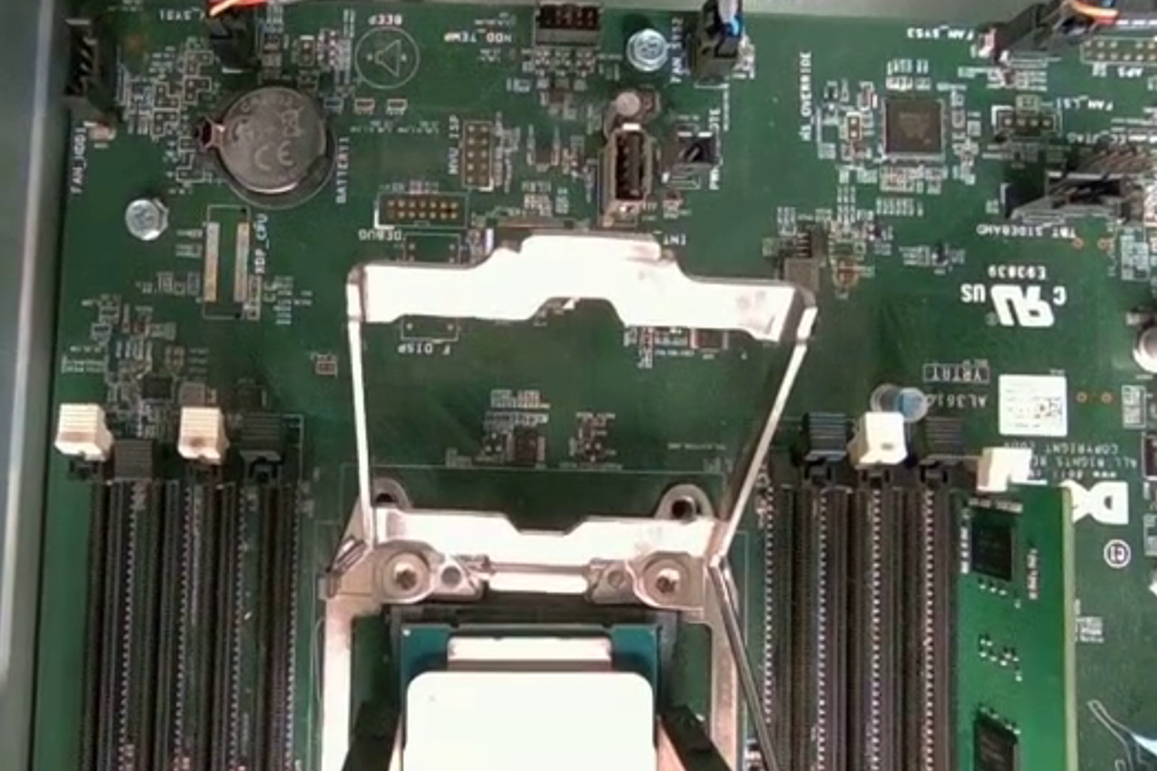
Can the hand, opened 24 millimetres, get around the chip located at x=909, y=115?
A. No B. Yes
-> B
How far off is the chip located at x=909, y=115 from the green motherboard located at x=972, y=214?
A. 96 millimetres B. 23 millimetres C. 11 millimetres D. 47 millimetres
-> B
